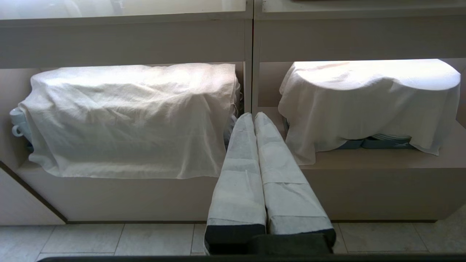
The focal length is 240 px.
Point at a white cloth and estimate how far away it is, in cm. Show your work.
Location: (126, 121)
Edge pixels: (27, 121), (226, 121)
Apparent span = 226 - 27 = 199 px
Real span ≈ 68.8 cm
Depth = focal length · real span / apparent span = 240 · 68.8 / 199 = 83.0 cm
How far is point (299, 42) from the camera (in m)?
0.503
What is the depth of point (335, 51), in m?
0.514
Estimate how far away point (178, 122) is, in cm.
79.0
